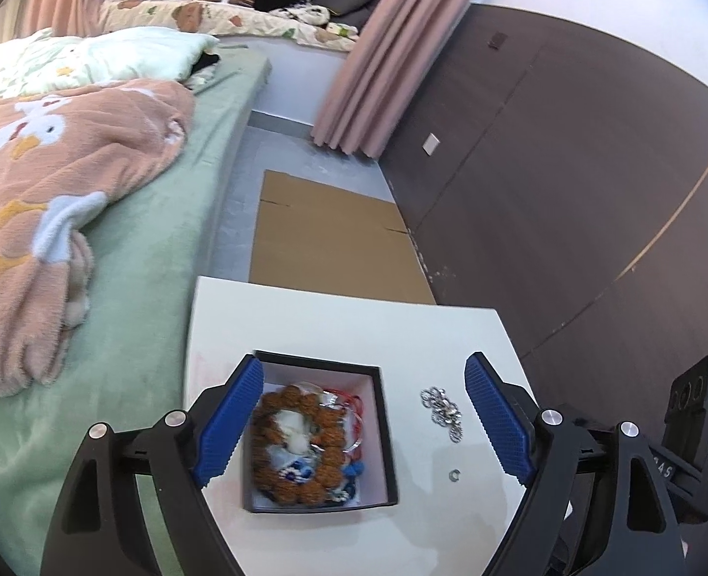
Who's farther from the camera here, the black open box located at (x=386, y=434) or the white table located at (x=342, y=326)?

The white table is more distant.

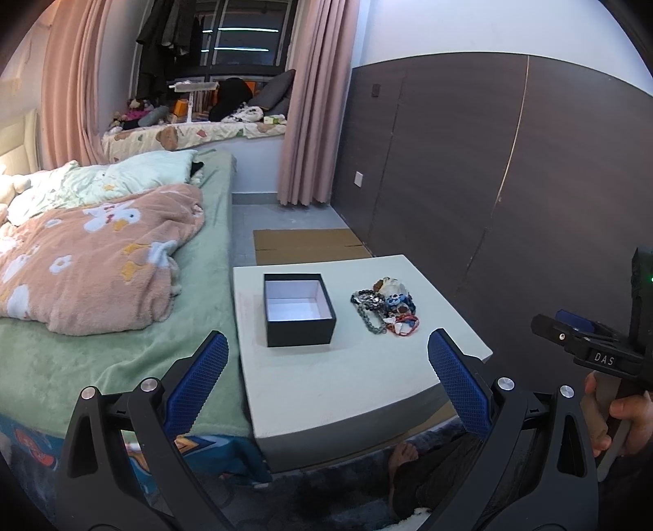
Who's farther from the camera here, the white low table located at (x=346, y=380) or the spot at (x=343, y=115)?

The spot at (x=343, y=115) is more distant.

